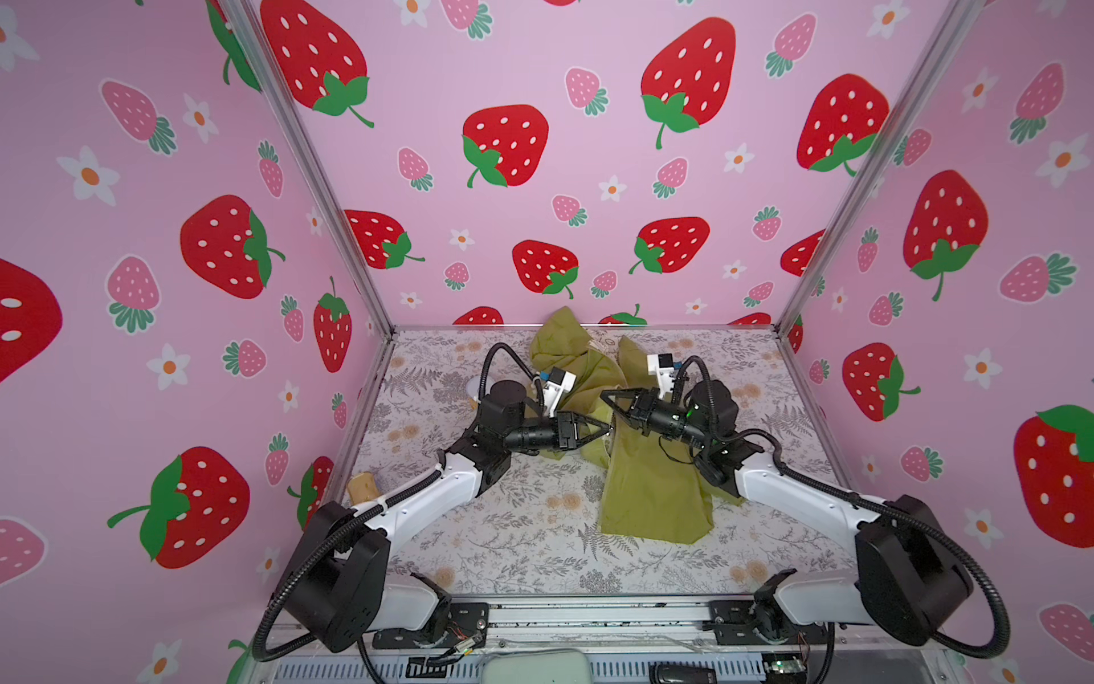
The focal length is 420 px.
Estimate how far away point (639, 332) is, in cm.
124.0
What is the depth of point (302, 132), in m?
0.84
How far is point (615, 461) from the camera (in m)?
0.91
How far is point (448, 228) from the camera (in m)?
1.03
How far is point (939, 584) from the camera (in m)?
0.44
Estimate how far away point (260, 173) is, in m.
0.76
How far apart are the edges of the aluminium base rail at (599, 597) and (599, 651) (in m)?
0.08
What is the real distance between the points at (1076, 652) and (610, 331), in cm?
100.9
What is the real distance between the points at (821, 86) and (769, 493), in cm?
77.9
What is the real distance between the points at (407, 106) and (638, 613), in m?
1.08
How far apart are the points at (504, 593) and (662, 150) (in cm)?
95.8
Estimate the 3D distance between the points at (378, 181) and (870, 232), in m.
1.11
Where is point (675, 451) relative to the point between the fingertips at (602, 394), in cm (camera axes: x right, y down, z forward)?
11.9, 9.4, -5.8
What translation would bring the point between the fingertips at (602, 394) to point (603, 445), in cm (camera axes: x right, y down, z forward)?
1.3, 11.9, 12.9
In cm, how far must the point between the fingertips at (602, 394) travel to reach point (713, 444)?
21.5
